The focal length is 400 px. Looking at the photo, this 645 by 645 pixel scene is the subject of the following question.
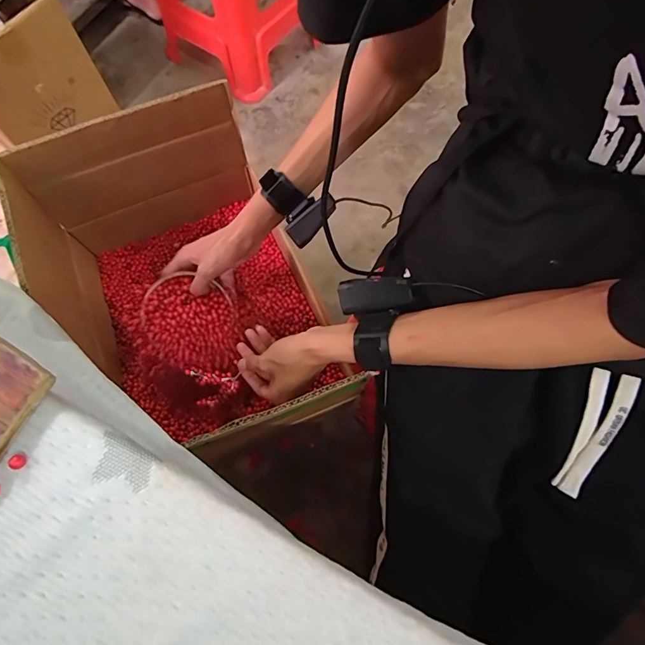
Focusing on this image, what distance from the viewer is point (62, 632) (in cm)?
19.6

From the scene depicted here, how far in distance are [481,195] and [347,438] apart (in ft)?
2.170

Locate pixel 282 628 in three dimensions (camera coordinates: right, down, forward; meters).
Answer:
(-0.019, 0.149, 0.195)

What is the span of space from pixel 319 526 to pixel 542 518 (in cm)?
48.6

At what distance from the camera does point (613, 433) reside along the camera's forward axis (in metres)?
0.386

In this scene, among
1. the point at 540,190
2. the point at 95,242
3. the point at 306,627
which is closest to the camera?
the point at 306,627

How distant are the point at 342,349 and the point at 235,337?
18.1cm

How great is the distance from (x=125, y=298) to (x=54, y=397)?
48.7cm

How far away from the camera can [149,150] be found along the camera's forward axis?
22.51 inches

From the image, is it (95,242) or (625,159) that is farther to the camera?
(95,242)

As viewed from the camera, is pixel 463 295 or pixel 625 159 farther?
pixel 463 295

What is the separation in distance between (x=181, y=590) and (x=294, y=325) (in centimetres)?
43.8

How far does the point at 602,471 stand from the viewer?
1.303ft

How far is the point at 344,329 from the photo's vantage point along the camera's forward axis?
409 mm

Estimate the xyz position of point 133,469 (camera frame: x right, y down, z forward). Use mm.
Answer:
(-105, 81, 221)

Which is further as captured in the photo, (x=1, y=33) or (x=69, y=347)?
(x=1, y=33)

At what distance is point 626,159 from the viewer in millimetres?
269

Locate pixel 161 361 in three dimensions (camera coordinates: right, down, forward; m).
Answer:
(-0.202, 0.048, 0.502)

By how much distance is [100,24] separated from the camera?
1.384m

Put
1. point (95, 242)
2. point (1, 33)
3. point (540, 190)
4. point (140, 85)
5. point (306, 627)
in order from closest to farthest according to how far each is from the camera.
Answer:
point (306, 627)
point (540, 190)
point (95, 242)
point (1, 33)
point (140, 85)

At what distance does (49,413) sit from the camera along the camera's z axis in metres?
0.231

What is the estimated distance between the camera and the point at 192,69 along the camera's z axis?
1373 mm

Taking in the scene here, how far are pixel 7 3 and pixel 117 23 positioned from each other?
0.804m
